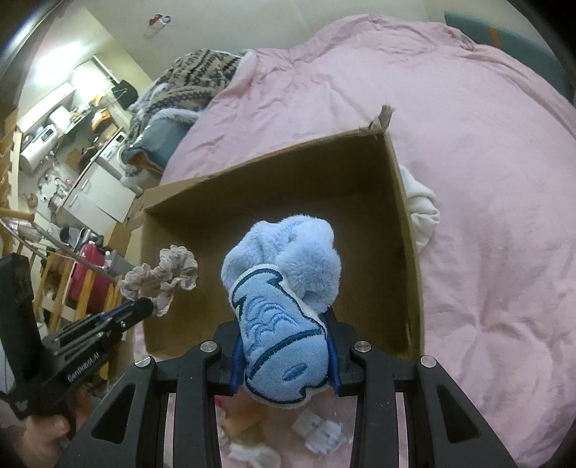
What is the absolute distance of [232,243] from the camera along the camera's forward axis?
29.7 centimetres

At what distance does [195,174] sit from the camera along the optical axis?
491 millimetres

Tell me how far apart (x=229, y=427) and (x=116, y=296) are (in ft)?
4.892

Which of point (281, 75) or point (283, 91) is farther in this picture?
point (281, 75)

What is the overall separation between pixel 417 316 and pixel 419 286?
21 millimetres

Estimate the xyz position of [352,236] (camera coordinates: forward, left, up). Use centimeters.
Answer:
(23.3, -7.1, 1.4)

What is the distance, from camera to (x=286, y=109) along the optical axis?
1.809 ft

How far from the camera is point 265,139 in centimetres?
48.7

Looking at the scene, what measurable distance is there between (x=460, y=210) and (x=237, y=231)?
298 millimetres

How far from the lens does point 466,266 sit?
18.7cm

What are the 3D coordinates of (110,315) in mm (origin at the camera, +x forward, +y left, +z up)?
(138, 149, -56)

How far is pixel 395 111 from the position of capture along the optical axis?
1.164 feet

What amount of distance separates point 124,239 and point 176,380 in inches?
93.29

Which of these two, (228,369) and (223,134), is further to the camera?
(223,134)

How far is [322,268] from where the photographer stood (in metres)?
0.099

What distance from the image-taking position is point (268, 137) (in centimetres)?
48.3

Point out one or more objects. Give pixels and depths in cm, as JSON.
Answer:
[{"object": "light blue plush toy", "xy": [284, 288], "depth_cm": 9.5}, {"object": "open cardboard box", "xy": [406, 223], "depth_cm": 12.4}, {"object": "white cloth", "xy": [421, 208], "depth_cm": 21.0}]

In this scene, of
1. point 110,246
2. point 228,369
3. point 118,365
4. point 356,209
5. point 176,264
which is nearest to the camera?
point 228,369
